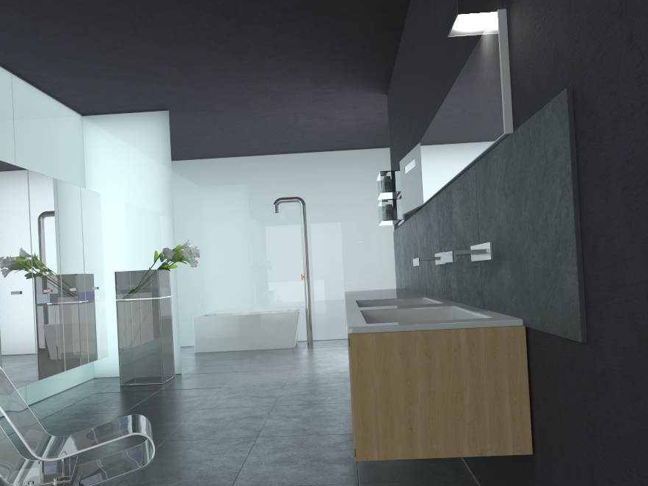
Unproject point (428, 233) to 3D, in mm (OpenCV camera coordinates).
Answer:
(873, -81, 5438)

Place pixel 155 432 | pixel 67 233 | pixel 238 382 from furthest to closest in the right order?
pixel 238 382, pixel 67 233, pixel 155 432

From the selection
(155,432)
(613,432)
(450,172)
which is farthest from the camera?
(155,432)

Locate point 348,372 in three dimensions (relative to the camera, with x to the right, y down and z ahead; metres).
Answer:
(0.32, 1.72, 8.57)

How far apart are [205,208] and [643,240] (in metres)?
12.0

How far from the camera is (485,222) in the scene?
3308mm

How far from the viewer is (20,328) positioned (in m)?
6.39

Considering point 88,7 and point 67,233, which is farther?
point 67,233

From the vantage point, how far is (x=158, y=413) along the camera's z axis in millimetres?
6477

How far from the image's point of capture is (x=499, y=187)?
299cm

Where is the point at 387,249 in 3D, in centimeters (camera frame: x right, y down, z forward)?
(126, 14, 1299)

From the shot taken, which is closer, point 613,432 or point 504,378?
point 613,432

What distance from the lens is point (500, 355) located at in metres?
2.69

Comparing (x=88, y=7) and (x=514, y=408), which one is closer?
(x=514, y=408)

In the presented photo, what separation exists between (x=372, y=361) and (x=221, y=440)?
2.97 meters

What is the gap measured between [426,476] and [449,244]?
1.52m

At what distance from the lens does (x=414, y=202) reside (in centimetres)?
592

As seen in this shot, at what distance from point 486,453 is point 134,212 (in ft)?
24.7

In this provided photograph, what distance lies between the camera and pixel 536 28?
241 cm

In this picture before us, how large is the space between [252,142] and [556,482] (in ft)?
33.1

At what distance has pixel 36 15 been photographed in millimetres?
5903

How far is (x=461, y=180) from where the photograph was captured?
3880 millimetres

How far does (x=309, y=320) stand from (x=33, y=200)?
249 inches
